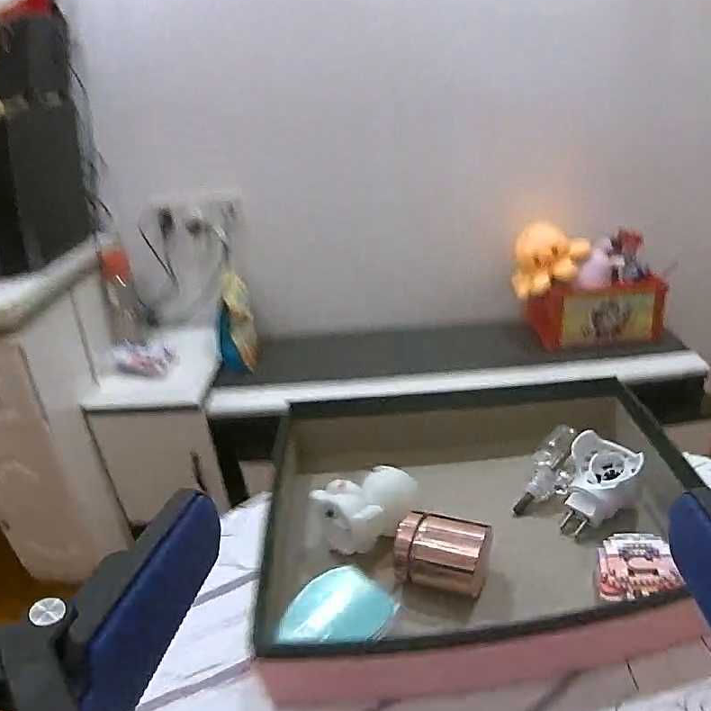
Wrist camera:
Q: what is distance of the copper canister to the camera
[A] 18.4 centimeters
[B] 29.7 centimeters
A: B
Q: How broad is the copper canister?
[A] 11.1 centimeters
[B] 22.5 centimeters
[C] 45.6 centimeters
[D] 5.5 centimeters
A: D
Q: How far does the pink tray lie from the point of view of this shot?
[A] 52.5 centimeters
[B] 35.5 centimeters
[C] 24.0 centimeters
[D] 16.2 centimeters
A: C
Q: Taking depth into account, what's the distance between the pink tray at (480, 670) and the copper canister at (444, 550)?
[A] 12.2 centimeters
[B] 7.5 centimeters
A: B
